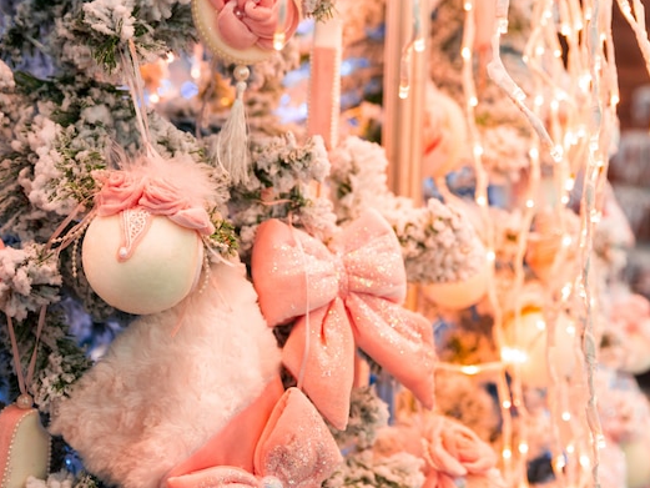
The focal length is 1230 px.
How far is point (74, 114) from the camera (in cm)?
86.4
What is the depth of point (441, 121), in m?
1.153
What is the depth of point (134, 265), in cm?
76.5
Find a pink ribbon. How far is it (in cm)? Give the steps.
Position in the image: (342, 308)
Edges: (277, 221), (427, 406)
Size in pixels = √((427 − 277)² + (406 − 221)²) = 238 px
Actual size ≈ 17.1 cm
Distance from the camera = focal length × actual size / size in pixels = 1230 × 17.1 / 238 = 88.4 cm
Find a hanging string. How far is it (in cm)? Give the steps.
Position in the image: (306, 303)
Edges: (290, 215), (302, 387)
Size in pixels = √((302 − 290)² + (387 − 215)²) = 172 px
Actual size ≈ 12.1 cm
Distance from the camera = focal length × actual size / size in pixels = 1230 × 12.1 / 172 = 86.5 cm
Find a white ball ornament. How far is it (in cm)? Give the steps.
Position in the image: (141, 265)
Edges: (81, 258), (200, 268)
Size in pixels = √((200 − 81)² + (268 − 258)²) = 119 px
Actual size ≈ 7.5 cm
Distance from the camera = focal length × actual size / size in pixels = 1230 × 7.5 / 119 = 77.5 cm
